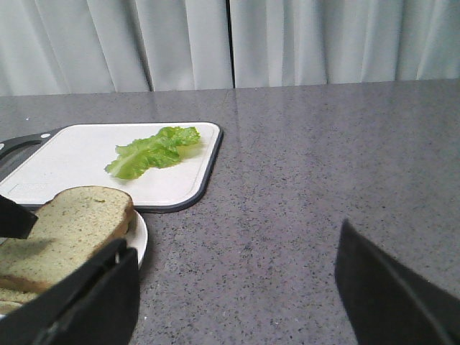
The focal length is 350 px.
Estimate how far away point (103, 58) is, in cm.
79.3
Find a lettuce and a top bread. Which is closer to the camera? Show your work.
Lettuce: pixel (155, 151), depth: about 53.1 cm
Top bread: pixel (87, 215), depth: about 38.3 cm
Compare the depths: 38.3 < 53.1
Closer: top bread
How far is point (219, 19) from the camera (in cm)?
71.6
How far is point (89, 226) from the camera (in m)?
0.368
